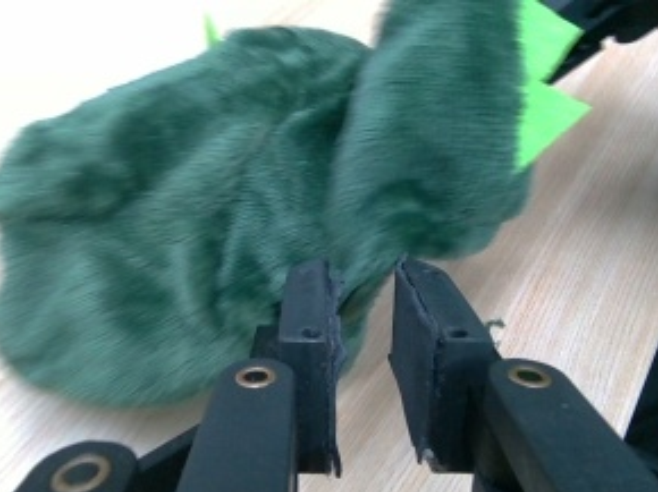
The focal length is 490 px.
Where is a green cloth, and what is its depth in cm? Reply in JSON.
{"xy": [135, 291], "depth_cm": 15.9}
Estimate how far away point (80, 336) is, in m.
0.157
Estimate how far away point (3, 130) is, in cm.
22.7
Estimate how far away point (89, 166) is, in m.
0.154
